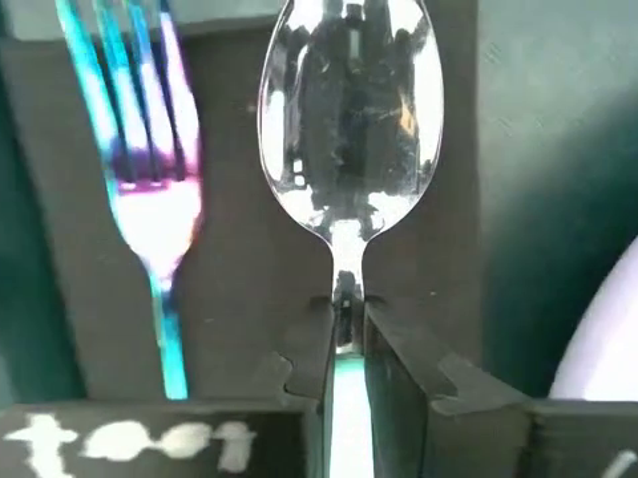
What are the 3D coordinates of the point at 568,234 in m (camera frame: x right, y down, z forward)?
(0.077, -0.001, 0.133)

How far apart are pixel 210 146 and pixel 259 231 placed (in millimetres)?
27

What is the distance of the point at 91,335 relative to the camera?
123 millimetres

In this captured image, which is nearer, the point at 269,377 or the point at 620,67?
the point at 269,377

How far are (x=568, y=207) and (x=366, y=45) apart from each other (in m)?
0.083

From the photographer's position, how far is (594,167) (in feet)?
0.425

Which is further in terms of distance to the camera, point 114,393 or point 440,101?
point 114,393

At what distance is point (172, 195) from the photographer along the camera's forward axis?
11.6cm

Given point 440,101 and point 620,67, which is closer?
point 440,101

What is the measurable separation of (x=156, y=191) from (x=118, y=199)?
10 millimetres

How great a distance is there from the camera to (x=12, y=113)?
10.7 cm

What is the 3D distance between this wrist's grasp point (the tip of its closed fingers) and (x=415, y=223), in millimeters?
35

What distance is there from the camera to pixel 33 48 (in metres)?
0.105

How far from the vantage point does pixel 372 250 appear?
0.126 m

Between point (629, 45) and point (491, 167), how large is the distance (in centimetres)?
5.2

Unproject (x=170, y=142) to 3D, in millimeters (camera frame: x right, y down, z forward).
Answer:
(-39, -25, 113)

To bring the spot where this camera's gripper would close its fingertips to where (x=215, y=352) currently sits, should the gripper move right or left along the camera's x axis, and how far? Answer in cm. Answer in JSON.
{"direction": "left", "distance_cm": 4.0}

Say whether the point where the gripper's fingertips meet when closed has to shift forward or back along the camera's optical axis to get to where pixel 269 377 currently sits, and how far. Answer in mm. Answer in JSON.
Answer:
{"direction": "back", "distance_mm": 44}

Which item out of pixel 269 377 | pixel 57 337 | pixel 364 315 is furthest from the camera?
pixel 57 337

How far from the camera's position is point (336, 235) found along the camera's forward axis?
0.104m

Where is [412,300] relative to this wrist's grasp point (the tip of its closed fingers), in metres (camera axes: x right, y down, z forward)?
(0.020, -0.001, 0.021)

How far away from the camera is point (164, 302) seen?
123mm

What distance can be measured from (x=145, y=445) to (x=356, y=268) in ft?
0.248

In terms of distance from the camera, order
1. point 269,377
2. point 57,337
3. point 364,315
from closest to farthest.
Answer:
point 269,377 < point 364,315 < point 57,337

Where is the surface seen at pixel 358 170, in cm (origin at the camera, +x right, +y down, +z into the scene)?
(0.9, -1.6, 9.9)

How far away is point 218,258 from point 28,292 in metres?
0.051

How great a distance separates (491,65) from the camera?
12.1 centimetres
